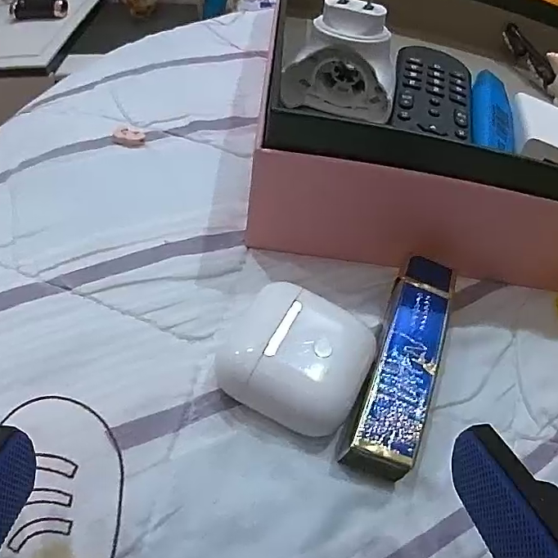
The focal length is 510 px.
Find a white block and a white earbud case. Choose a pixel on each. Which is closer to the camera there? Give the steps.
White block: at (551, 131), depth ~ 21.5 cm
White earbud case: at (293, 356), depth ~ 14.0 cm
Compare the depths: 14.0 < 21.5
Closer to the camera: white earbud case
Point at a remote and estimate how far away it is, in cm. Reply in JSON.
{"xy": [432, 94], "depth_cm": 23.0}
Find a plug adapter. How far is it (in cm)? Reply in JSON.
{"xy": [346, 61], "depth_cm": 21.5}
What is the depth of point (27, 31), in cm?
85.3
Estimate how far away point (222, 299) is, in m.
0.169
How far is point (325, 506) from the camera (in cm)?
12.9
